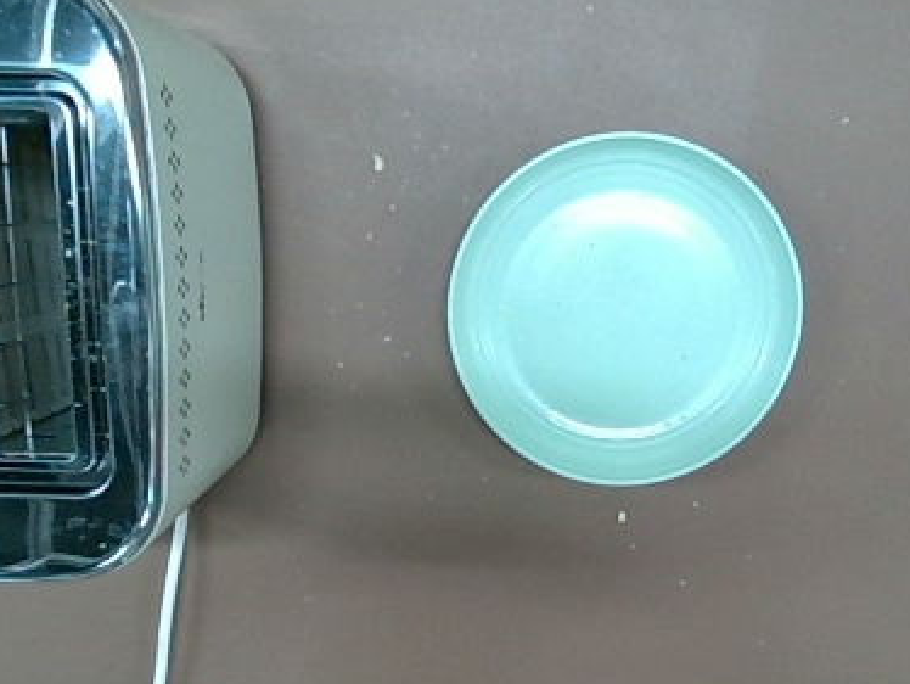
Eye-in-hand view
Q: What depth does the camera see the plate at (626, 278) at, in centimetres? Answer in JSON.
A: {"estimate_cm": 54}
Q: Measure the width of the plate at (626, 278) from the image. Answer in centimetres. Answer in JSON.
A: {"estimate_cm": 20}
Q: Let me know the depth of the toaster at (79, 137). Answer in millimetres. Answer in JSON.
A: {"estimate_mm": 358}
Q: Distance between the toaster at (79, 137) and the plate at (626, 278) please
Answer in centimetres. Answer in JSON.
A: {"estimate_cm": 30}
